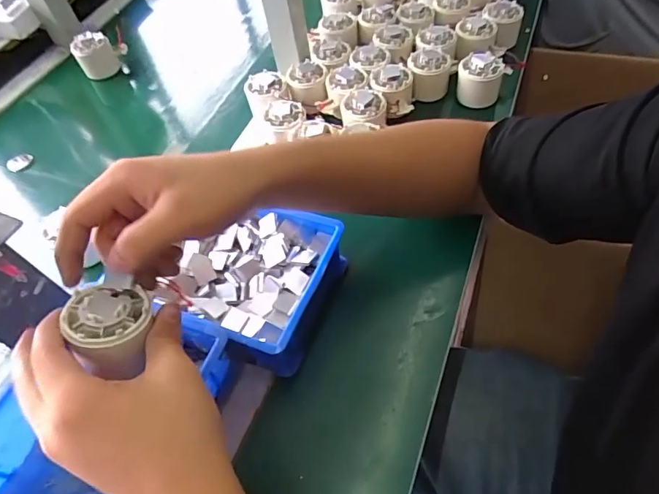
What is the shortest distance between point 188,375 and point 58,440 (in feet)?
0.244

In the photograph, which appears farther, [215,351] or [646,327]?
[215,351]

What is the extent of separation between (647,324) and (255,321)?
30.9 centimetres

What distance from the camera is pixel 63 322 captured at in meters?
0.309

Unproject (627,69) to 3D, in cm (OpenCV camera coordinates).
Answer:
(50.9, -30.3, 78.1)

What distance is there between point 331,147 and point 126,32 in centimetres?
61.8

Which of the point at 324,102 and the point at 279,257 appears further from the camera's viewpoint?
the point at 324,102

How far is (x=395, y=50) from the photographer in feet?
2.172

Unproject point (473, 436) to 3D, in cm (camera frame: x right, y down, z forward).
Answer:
(16.4, 21.7, 51.6)

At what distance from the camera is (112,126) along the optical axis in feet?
3.179

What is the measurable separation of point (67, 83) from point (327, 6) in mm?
481

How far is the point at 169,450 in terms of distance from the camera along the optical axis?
25.8 cm

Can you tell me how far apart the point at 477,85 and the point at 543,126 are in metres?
0.243

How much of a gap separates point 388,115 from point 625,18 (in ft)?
1.760

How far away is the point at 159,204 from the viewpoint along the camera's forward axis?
30.3cm

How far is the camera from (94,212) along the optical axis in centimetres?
32.3

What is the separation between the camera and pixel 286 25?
65.4cm

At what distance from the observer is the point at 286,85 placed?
24.56 inches

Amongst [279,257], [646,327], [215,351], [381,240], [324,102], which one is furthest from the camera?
[324,102]

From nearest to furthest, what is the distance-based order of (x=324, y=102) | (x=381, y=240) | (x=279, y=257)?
(x=279, y=257) → (x=381, y=240) → (x=324, y=102)

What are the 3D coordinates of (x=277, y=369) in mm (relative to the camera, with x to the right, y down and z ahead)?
(-47, 112, 424)

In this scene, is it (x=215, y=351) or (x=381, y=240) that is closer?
(x=215, y=351)

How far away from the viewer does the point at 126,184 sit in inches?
12.60
